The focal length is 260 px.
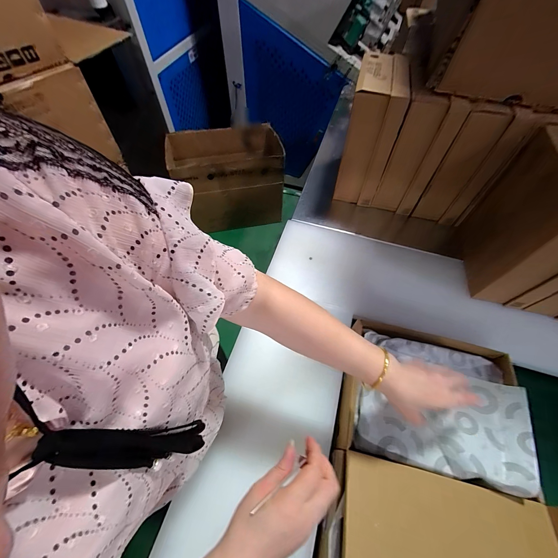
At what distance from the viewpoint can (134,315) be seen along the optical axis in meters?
0.210

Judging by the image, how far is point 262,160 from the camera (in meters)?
1.326

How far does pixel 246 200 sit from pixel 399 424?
1.407 metres

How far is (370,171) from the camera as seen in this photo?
72.6 cm

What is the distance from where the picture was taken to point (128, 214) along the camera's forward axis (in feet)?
0.618

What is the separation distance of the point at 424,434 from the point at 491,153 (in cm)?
62.2

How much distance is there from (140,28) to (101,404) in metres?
1.614

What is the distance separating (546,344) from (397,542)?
54.1 centimetres

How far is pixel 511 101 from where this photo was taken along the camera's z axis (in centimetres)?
52.7

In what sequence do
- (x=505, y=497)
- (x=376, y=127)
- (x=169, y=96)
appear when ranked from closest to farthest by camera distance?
1. (x=505, y=497)
2. (x=376, y=127)
3. (x=169, y=96)

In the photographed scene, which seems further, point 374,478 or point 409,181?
point 409,181

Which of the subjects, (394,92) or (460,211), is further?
(460,211)

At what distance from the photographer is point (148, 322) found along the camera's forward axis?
0.222m

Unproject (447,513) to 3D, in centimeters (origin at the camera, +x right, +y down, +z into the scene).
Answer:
(23.9, 33.2, 36.6)

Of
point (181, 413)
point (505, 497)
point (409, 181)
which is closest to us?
point (181, 413)

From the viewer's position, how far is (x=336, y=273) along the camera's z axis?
2.413ft

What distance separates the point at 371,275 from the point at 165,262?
605mm

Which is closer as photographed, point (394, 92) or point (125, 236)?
point (125, 236)

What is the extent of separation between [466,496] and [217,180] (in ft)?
4.782

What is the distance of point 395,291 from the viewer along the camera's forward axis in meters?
0.688

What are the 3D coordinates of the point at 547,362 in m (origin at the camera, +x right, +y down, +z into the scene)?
(0.590, 0.185, 0.569)

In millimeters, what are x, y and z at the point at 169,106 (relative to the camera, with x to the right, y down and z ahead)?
(-622, -975, 1462)

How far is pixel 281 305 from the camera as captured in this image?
328mm
